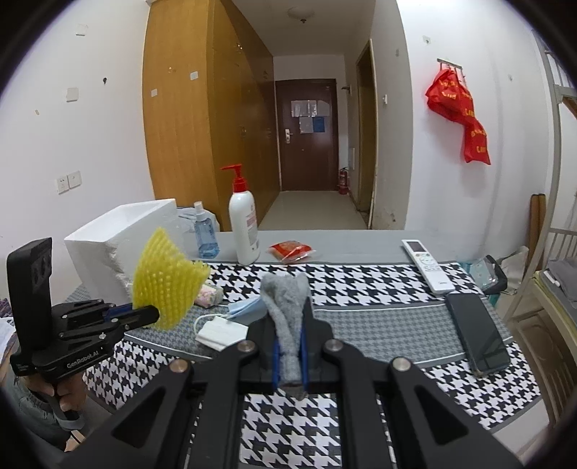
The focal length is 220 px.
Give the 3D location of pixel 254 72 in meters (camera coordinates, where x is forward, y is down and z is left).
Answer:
(1.991, -2.038, 0.409)

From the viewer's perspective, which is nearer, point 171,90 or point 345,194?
point 171,90

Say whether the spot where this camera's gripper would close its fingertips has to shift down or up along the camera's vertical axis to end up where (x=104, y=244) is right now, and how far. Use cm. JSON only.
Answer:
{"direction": "up", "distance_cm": 3.7}

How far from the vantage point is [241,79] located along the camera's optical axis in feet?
5.48

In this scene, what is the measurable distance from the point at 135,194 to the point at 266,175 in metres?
1.89

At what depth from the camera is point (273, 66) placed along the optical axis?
2.90 metres

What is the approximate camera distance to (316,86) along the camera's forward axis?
3.02 meters

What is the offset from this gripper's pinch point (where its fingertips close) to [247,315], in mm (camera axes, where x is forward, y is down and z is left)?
(170, 63, 59)

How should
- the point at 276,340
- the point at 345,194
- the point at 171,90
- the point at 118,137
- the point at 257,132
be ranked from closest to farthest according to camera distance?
the point at 276,340 → the point at 118,137 → the point at 171,90 → the point at 257,132 → the point at 345,194

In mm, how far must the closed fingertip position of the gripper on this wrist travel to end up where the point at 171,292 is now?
114

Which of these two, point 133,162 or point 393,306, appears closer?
point 393,306

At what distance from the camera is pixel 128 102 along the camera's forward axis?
39.75 inches

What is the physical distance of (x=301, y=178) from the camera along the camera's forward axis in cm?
382.9

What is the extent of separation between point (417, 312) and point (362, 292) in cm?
10.1

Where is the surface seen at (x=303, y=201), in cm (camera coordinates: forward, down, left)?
(331.2, -66.2, -22.8)

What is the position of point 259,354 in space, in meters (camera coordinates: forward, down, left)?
(0.076, 0.041, 0.011)

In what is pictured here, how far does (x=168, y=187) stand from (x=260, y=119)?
162.9 cm

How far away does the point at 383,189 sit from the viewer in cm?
174.9

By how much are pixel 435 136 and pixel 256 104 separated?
2.05m

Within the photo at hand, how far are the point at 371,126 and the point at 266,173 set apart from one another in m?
1.53

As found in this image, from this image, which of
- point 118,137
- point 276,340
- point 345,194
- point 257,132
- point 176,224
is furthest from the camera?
point 345,194

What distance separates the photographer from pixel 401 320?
286 mm

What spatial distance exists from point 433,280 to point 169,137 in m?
1.71

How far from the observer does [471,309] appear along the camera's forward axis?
25.9cm

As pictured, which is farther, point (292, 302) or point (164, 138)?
point (164, 138)

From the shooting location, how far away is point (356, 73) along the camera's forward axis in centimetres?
206.3

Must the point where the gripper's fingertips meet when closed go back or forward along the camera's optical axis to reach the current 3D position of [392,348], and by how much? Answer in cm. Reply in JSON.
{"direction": "forward", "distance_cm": 11.6}
